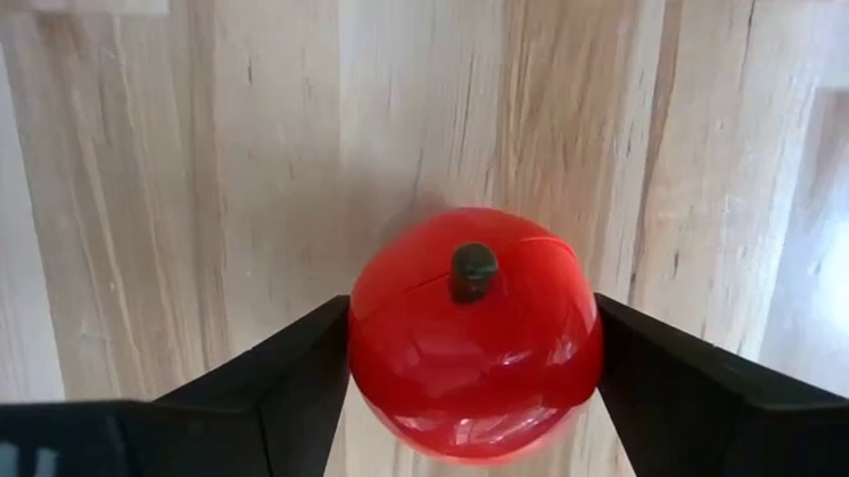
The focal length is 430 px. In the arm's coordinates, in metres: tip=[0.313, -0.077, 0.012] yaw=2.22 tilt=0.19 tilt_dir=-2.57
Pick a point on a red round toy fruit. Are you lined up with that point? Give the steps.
Red round toy fruit: pixel (472, 330)
Going straight down, the gripper lands at: (473, 313)
Offset right in the picture ≈ -0.004 m
Offset up in the picture ≈ 0.007 m, after correcting for the viewing angle (in raw pixels, the point is below the landing spot)
Picture right, in the arm's axes = (cos(yaw), sin(yaw)) = (cos(2.22), sin(2.22)) = (-0.605, 0.797)
Picture up, in the arm's axes = (-sin(yaw), cos(yaw)) = (-0.797, -0.605)
Move = offset right · picture right + offset up · picture up = -0.004 · (-0.605, 0.797) + 0.007 · (-0.797, -0.605) = (-0.003, -0.007) m
Target = tip + move = (0.313, -0.077) + (-0.003, -0.007) = (0.310, -0.084) m
Distance to move = √((-0.003)² + (-0.007)²) = 0.008 m
Lined up (within 0.02 m)? 0.008 < 0.02, so yes
